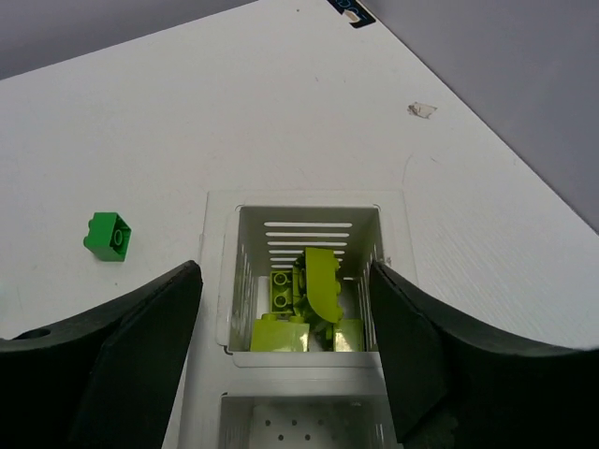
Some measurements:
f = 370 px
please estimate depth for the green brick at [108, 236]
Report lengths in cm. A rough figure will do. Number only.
29
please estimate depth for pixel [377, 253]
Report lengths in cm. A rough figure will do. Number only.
20
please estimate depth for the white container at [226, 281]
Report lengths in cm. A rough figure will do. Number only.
17
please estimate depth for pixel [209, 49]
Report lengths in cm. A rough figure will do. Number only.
45
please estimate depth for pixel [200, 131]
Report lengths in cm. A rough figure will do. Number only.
39
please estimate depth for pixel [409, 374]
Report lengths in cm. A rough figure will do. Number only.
10
